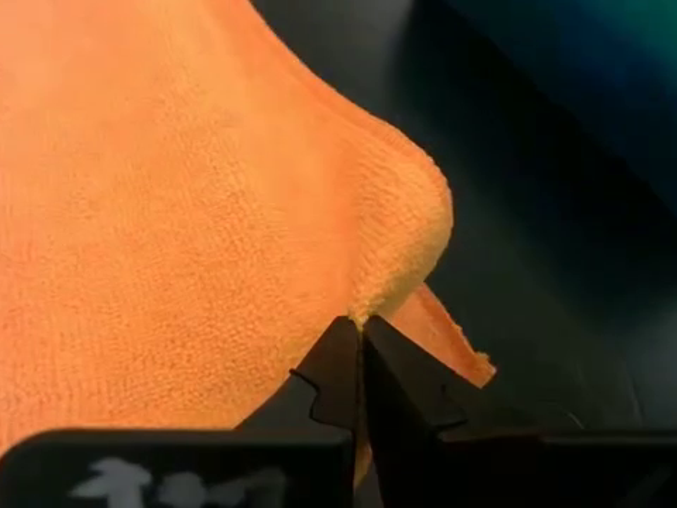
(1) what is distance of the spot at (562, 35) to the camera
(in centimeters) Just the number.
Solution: 21.6
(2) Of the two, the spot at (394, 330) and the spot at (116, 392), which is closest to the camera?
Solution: spot at (394, 330)
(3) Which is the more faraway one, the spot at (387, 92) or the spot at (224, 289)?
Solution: spot at (387, 92)
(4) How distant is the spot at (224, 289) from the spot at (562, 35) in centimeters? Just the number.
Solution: 19.4
